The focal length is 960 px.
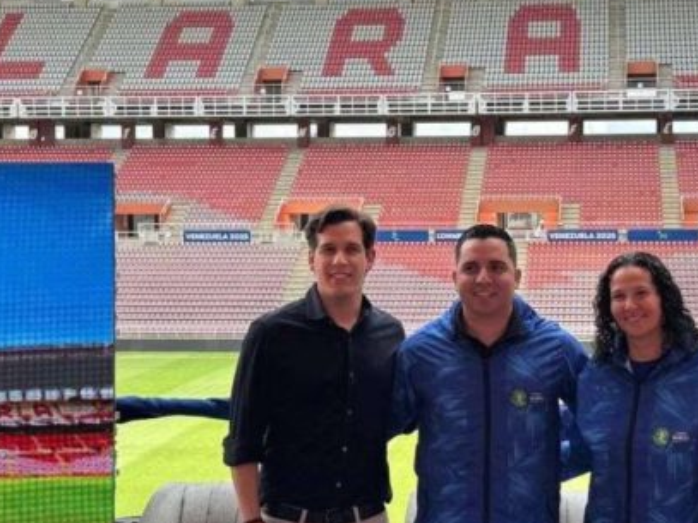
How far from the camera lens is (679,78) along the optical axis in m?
32.3

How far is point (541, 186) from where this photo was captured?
99.1ft

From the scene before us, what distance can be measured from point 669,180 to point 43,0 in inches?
1033

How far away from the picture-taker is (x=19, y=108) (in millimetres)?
34158

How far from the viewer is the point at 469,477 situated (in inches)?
111

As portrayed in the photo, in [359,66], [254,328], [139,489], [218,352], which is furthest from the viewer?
[359,66]

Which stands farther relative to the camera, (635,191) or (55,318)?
(635,191)

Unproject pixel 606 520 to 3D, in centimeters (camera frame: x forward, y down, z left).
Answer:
(280, 76, -76)

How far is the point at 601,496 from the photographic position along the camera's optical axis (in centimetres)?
281

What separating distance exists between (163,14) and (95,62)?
3.74 meters

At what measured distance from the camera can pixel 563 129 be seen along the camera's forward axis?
3289 cm

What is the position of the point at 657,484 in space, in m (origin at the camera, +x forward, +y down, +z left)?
(2.71, 0.64, -0.88)

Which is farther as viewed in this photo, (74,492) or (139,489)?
(139,489)

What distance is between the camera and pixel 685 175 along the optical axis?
98.0 feet

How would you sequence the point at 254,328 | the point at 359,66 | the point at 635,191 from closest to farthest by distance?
1. the point at 254,328
2. the point at 635,191
3. the point at 359,66

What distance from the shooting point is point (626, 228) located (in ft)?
87.2

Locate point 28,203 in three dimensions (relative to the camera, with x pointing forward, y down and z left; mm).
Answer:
(3568, -214, 1179)

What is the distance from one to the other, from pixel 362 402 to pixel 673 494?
3.06 feet

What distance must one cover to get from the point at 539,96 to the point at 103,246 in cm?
2987

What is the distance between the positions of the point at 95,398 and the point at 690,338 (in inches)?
83.9

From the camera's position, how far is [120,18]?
3826 centimetres

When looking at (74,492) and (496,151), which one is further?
(496,151)

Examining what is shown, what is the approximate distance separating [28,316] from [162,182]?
1154 inches
